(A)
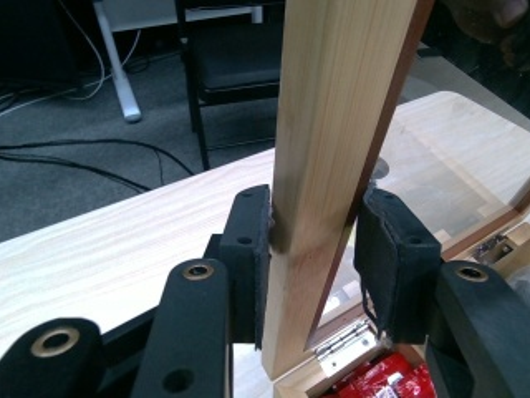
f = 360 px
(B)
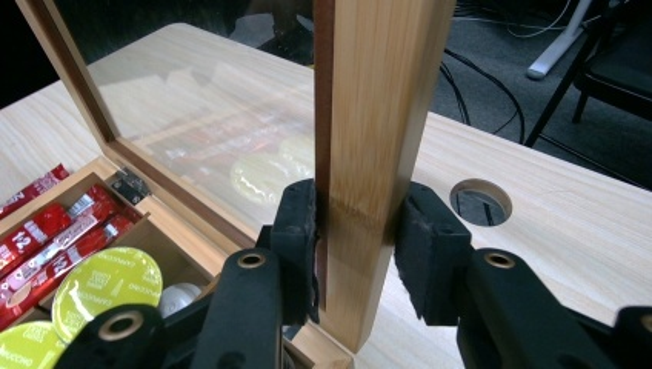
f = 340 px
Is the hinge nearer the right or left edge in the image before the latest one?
Right.
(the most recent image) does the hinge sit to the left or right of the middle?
Left.
